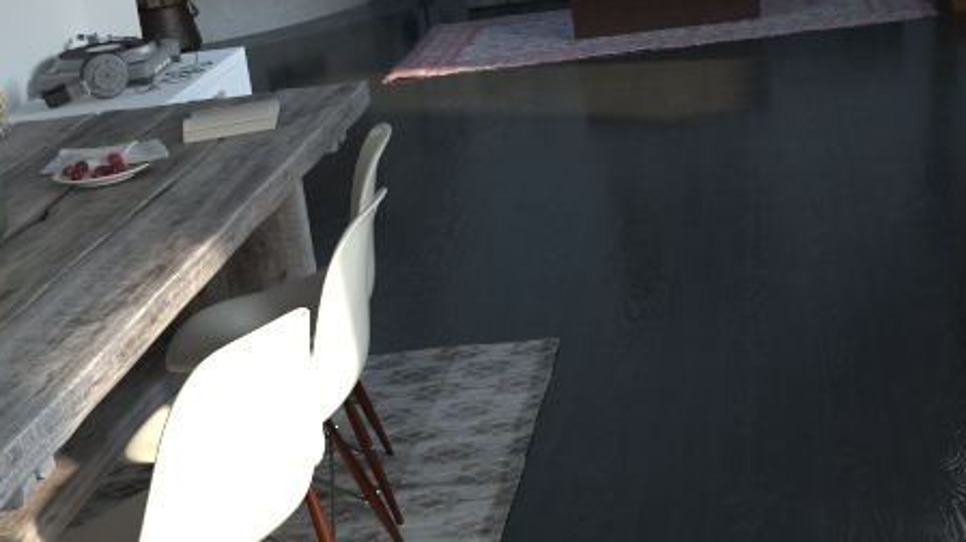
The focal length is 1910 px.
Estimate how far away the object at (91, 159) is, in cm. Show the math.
Endpoints: (47, 165), (148, 158)
Physical size ≈ 22.2 cm
Size in the image = √((148 − 47)² + (165 − 158)²) = 101 px
Depth = focal length × physical size ÷ size in the image = 1910 × 22.2 ÷ 101 = 419.8 cm
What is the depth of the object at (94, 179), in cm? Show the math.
Endpoints: (53, 177), (153, 163)
Physical size ≈ 21.2 cm
Size in the image = √((153 − 53)² + (177 − 163)²) = 101 px
Depth = focal length × physical size ÷ size in the image = 1910 × 21.2 ÷ 101 = 400.9 cm
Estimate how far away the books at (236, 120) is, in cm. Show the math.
Endpoints: (183, 127), (279, 111)
Physical size ≈ 22.5 cm
Size in the image = √((279 − 183)² + (127 − 111)²) = 97 px
Depth = focal length × physical size ÷ size in the image = 1910 × 22.5 ÷ 97 = 443.0 cm
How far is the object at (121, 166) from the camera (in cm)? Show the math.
Endpoints: (91, 177), (168, 158)
Physical size ≈ 16.7 cm
Size in the image = √((168 − 91)² + (177 − 158)²) = 79 px
Depth = focal length × physical size ÷ size in the image = 1910 × 16.7 ÷ 79 = 403.8 cm
